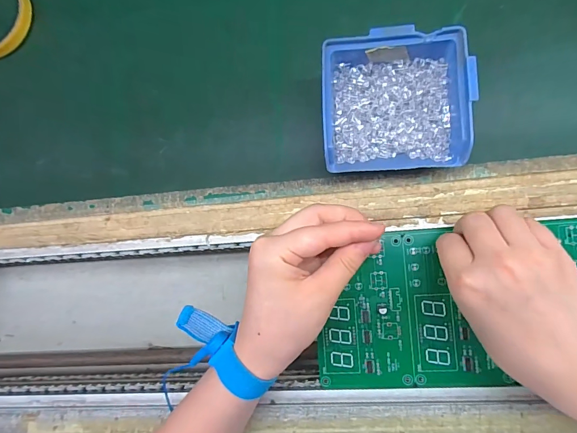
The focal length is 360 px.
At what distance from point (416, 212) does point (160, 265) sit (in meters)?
0.316

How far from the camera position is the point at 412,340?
288mm

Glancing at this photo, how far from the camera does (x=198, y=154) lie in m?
0.332

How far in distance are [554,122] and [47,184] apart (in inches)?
17.45

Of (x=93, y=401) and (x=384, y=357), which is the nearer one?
(x=384, y=357)

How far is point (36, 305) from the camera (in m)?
0.485

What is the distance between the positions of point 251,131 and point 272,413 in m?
0.239

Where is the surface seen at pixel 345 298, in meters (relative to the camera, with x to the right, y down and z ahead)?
(0.048, 0.070, 0.301)

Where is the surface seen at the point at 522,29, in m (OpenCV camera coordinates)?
(0.188, -0.150, 0.289)

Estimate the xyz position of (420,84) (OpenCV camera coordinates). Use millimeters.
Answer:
(103, -102, 282)

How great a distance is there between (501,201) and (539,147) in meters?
0.054

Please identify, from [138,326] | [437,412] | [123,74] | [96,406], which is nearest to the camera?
[437,412]

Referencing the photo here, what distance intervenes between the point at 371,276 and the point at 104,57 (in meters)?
0.328

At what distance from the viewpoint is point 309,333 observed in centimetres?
23.3

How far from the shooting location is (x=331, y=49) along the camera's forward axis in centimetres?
26.9

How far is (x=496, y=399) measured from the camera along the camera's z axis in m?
0.264

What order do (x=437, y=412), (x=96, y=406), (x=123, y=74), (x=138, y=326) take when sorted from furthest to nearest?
(x=138, y=326)
(x=123, y=74)
(x=96, y=406)
(x=437, y=412)

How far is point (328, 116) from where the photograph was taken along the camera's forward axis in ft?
0.872

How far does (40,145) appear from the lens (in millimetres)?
362

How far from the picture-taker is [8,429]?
1.095 ft

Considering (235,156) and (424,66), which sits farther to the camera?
(235,156)

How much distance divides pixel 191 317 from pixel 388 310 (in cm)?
15.6

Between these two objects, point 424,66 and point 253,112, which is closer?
point 424,66
